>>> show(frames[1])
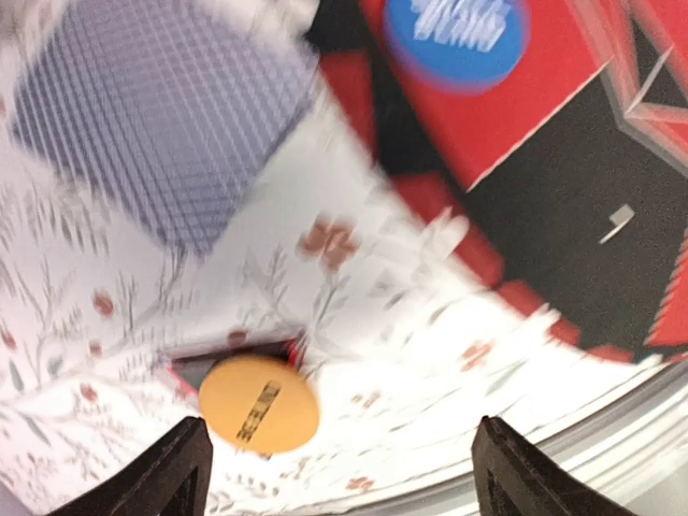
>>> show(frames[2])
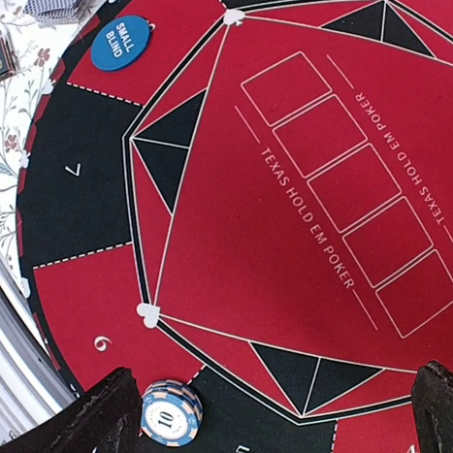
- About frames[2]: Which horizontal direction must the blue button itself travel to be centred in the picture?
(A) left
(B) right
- (B) right
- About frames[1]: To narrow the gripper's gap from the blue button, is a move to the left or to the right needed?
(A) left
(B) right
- (B) right
